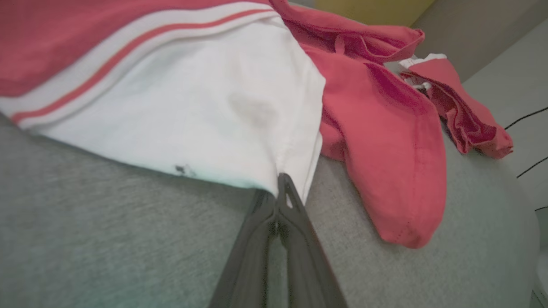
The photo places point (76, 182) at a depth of 0.086 metres.
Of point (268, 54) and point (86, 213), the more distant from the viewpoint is point (268, 54).
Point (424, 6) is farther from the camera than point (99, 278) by 0.560 metres.
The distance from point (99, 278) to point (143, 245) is 0.017 metres.
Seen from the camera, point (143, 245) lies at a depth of 0.086 metres.
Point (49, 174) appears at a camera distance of 0.083 metres.
